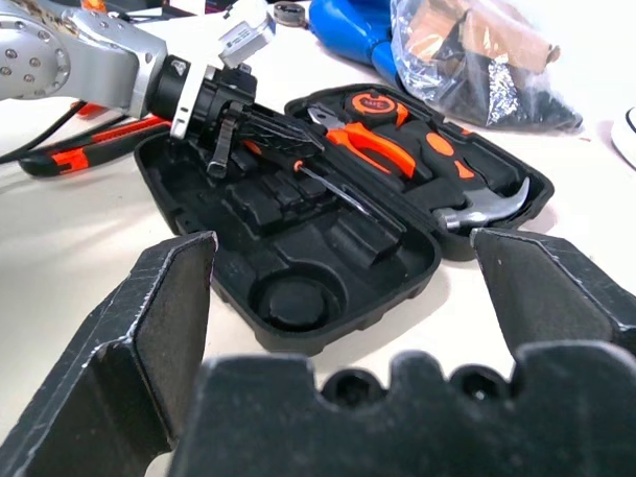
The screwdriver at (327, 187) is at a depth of 0.33 metres.
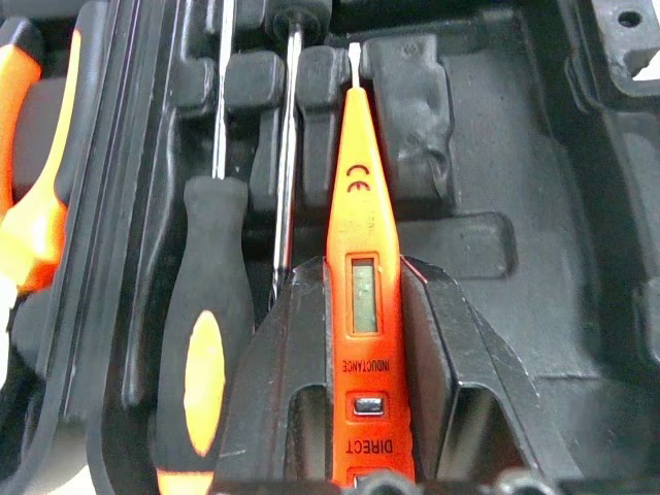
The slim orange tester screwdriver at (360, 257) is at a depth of 0.09 metres.
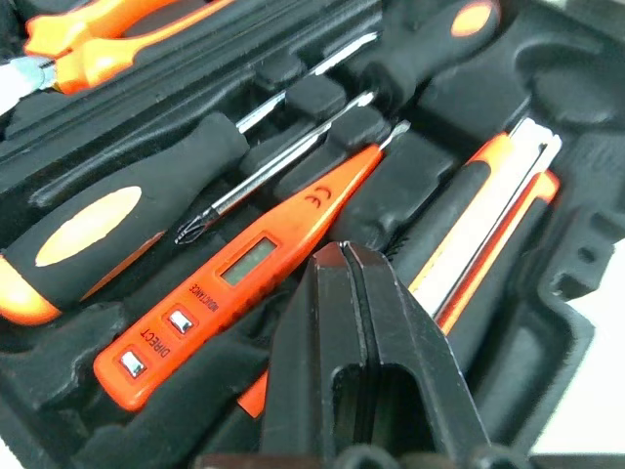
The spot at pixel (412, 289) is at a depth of 0.10 metres.
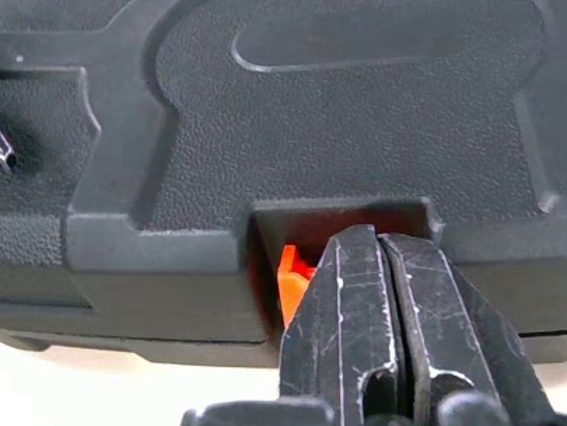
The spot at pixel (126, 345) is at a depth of 0.14 metres.
